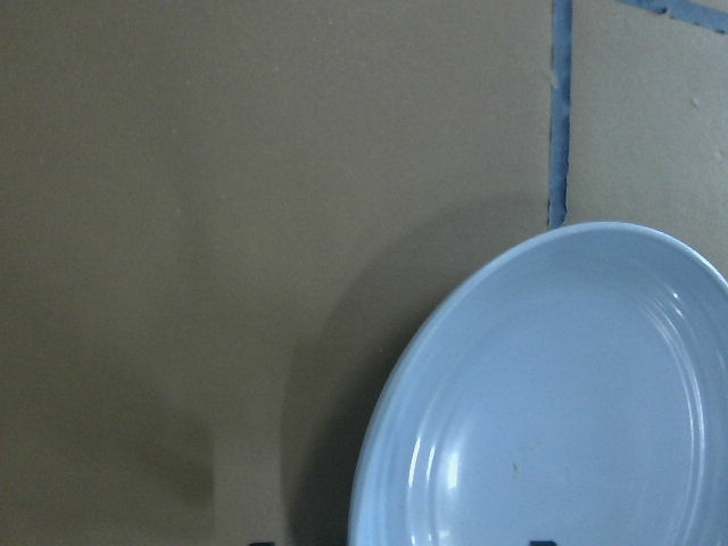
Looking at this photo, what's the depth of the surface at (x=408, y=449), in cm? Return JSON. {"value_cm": 17.5}
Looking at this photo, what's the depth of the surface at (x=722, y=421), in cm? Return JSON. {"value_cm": 24.1}
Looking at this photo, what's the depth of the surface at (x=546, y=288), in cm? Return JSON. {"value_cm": 19.8}
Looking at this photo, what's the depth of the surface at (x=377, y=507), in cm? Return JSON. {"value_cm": 16.7}
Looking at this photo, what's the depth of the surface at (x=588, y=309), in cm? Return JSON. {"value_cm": 21.2}
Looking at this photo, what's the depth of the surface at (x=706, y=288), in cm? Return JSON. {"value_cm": 21.3}
